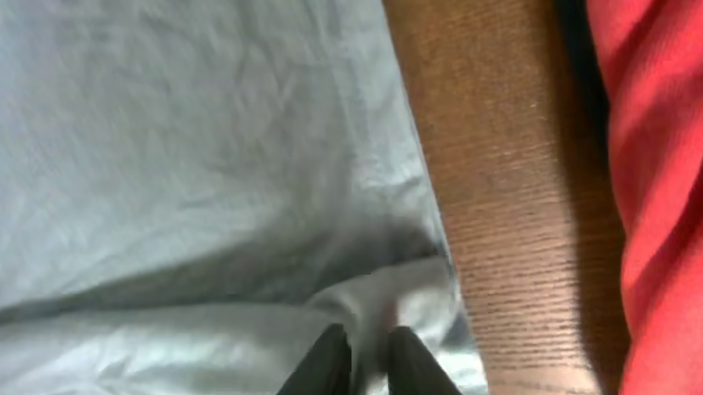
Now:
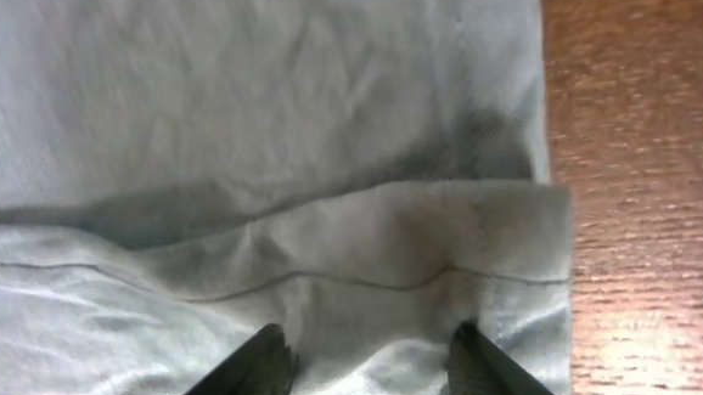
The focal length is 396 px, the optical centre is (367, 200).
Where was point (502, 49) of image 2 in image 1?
[375, 56]
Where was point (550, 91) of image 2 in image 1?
[410, 80]
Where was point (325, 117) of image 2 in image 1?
[269, 115]
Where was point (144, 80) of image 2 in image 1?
[140, 103]
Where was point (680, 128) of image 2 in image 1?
[493, 95]
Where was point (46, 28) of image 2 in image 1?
[67, 73]
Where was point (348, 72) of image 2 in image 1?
[280, 82]
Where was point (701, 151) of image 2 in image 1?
[509, 108]
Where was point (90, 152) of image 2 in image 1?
[103, 161]
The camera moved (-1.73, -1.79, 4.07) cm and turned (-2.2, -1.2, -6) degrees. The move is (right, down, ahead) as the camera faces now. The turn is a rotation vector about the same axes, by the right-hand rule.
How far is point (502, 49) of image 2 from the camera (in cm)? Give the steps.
In image 1: (375, 56)
Lens distortion: small
With the camera's turn undone = (375, 56) rotated by (2.2, 1.2, 6) degrees = (400, 40)
Shift in x = 400 − 502 = -102 px
Pixels from centre = 400 − 367 = 33 px
Depth = (focal length × move right − pixels from centre × move ahead) / shift = (396 × (-1.73) − 33 × 4.07) / (-102) = (-685.08 − 134.31) / (-102) = -819.39 / (-102) = 8.0 cm
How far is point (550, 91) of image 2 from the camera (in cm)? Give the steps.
In image 1: (410, 80)
Lens distortion: small
With the camera's turn undone = (410, 80) rotated by (2.2, 1.2, 6) degrees = (432, 69)
Shift in x = 432 − 550 = -118 px
Pixels from centre = 432 − 367 = 65 px
Depth = (focal length × move right − pixels from centre × move ahead) / shift = (396 × (-1.73) − 65 × 4.07) / (-118) = (-685.08 − 264.55) / (-118) = -949.63 / (-118) = 8.0 cm
